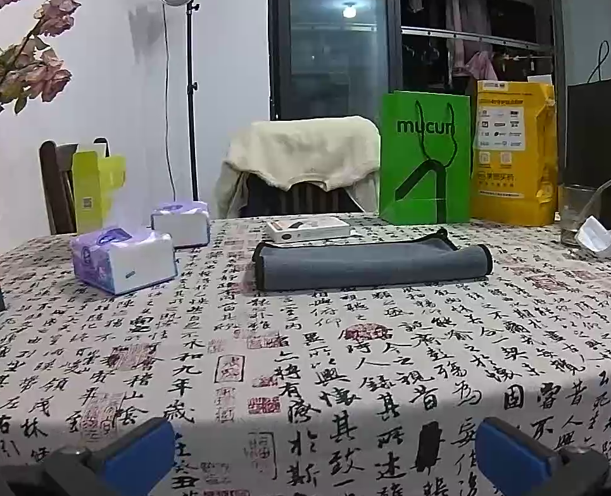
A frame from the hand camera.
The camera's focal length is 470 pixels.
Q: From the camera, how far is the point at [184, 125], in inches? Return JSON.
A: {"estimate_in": 79.4}
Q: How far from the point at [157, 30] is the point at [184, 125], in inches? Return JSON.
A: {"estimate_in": 18.5}
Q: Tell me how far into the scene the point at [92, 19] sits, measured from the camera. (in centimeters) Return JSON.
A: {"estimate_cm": 135.9}
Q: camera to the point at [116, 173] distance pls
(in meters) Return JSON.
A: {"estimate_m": 0.813}
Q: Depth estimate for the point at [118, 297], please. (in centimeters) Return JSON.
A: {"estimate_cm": 54.8}
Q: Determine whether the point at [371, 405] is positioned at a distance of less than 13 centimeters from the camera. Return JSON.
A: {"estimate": false}
